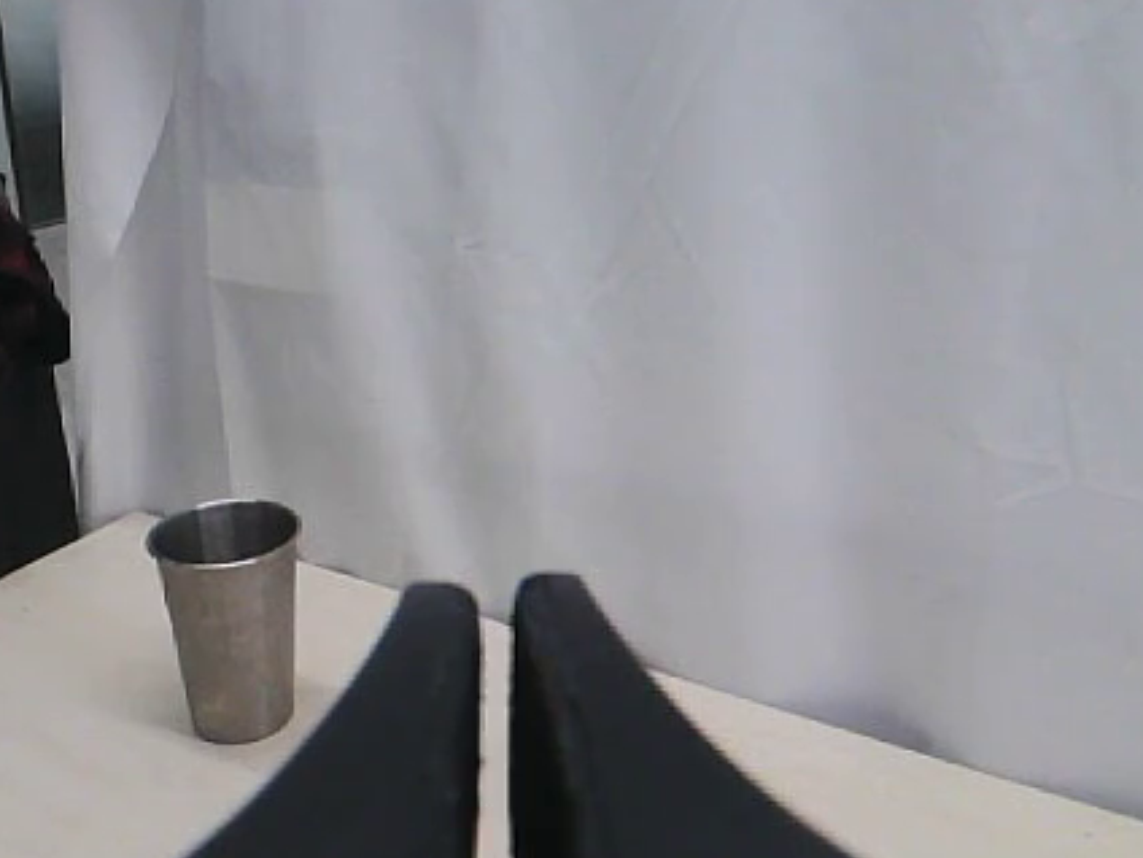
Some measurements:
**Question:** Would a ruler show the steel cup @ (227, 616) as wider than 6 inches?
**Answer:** No.

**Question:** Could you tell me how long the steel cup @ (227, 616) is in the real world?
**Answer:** Best guess, 15.0 centimeters.

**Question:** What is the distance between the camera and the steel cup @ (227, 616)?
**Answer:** 77.5 centimeters or so.

